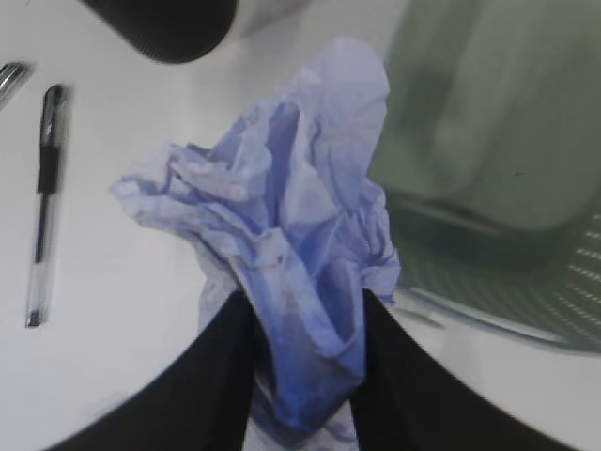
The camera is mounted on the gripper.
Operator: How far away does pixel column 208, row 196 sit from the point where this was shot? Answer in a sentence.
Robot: The camera is 10.3 cm from pixel column 208, row 196.
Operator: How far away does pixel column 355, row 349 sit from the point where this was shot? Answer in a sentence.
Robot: The camera is 9.4 cm from pixel column 355, row 349.
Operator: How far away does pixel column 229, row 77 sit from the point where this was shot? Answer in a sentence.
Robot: The camera is 29.3 cm from pixel column 229, row 77.
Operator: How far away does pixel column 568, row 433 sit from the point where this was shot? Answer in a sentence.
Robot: The camera is 26.9 cm from pixel column 568, row 433.
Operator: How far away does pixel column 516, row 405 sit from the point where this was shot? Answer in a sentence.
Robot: The camera is 27.2 cm from pixel column 516, row 405.
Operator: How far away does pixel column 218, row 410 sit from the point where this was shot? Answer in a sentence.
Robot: The camera is 7.2 cm from pixel column 218, row 410.
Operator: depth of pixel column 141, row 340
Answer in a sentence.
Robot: Its depth is about 29.5 cm.
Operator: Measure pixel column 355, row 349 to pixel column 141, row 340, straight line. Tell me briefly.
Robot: roughly 23.7 cm
